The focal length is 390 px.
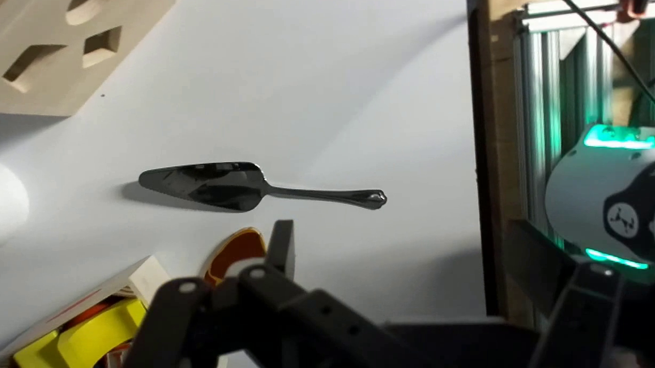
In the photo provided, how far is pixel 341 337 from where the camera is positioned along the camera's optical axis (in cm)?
8.2

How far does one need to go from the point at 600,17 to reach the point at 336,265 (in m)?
0.438

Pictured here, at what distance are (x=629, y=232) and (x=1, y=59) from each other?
554 mm

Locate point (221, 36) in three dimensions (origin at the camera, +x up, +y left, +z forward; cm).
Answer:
(13.3, 9.5, 35.4)

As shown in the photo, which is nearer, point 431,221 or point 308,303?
point 308,303

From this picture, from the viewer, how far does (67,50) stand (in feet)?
0.889

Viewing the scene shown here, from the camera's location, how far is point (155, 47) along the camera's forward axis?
34.9cm

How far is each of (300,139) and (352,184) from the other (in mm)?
67

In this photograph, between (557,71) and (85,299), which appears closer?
(85,299)

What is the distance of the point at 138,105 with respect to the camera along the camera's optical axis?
0.354 m

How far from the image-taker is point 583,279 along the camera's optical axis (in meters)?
0.110

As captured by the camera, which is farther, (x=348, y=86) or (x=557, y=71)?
(x=557, y=71)

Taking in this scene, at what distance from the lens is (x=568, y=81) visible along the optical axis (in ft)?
1.652

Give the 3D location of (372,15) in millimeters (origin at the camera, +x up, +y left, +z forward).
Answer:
(157, -42, 366)

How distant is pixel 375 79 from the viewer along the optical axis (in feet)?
1.229

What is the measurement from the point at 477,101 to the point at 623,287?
459 mm

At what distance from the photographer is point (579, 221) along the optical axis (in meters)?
0.479
